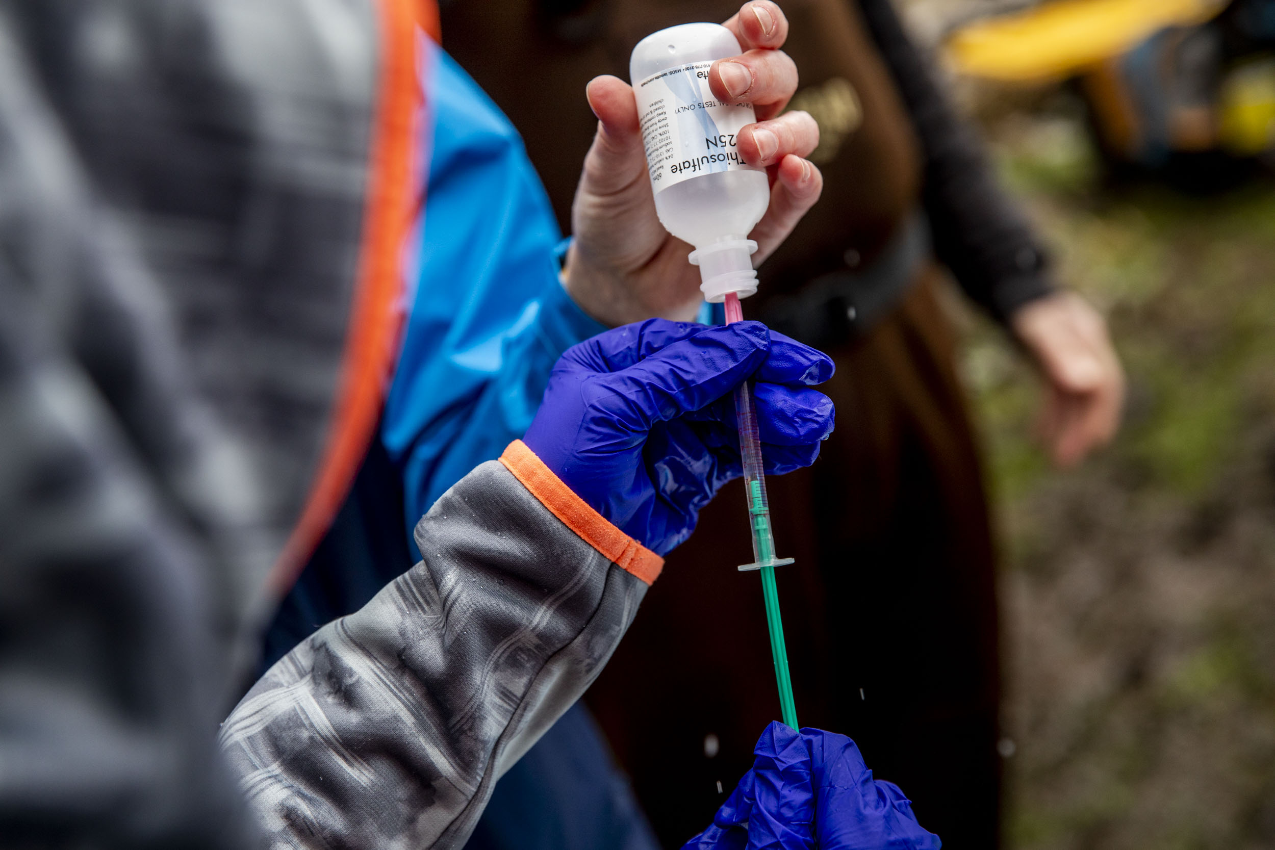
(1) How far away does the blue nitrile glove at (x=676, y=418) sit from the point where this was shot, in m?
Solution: Roughly 0.425 metres.
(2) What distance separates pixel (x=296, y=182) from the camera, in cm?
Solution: It's 40.2 centimetres away.
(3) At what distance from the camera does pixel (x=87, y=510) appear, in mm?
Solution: 273 millimetres or so.
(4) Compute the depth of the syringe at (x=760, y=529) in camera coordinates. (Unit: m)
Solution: About 0.429 metres from the camera.
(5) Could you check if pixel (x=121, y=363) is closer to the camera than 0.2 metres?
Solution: No.
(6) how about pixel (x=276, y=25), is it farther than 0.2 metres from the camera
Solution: Yes.
